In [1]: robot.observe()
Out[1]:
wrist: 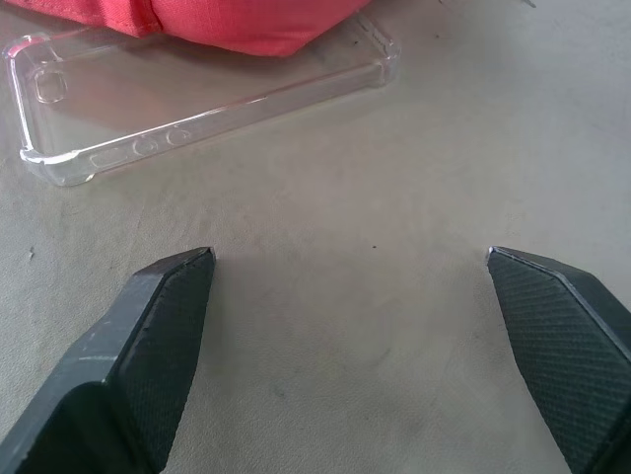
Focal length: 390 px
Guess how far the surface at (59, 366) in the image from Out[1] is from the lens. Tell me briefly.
Depth: 5.7 cm.

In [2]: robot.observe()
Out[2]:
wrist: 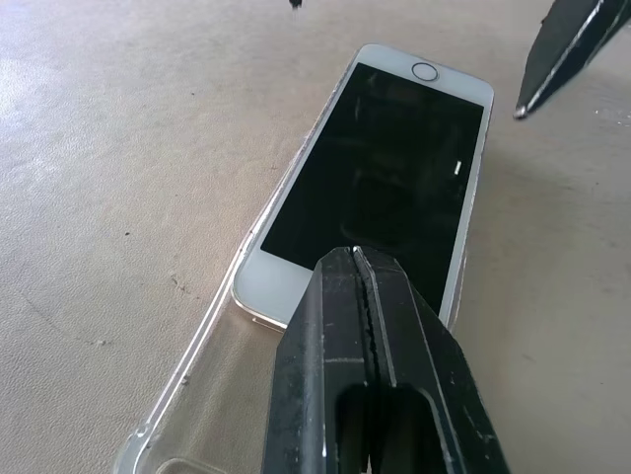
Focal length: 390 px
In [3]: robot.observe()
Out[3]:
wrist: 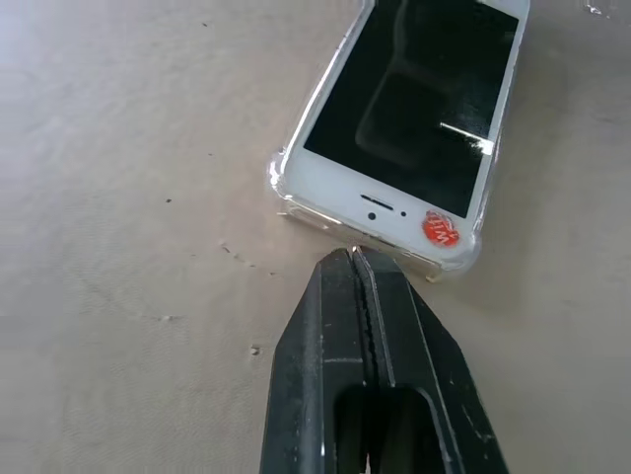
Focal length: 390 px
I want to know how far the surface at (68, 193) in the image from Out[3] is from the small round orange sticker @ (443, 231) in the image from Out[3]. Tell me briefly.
Best guess: 10.2 cm.

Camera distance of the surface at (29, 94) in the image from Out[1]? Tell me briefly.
Maybe 12.2 cm.

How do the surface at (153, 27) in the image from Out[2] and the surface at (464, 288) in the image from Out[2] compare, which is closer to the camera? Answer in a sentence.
Pretty sure it's the surface at (464, 288) in the image from Out[2].

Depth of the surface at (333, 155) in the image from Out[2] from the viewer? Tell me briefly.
13.3 cm, roughly.

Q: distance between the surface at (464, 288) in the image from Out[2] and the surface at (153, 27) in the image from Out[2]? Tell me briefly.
They're about 17.6 cm apart.

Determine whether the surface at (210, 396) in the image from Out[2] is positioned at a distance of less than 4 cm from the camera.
no

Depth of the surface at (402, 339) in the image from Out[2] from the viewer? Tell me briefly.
Looks like 6.0 cm.

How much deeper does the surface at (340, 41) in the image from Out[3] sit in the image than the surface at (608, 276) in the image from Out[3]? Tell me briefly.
2.4 cm, approximately.

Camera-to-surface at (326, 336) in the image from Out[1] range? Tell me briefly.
Depth: 9.7 cm.

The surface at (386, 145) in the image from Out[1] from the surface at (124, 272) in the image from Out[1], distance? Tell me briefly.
Around 8.6 cm, point to point.

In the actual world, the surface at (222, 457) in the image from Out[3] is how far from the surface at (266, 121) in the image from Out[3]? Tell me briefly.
The distance is about 9.3 cm.

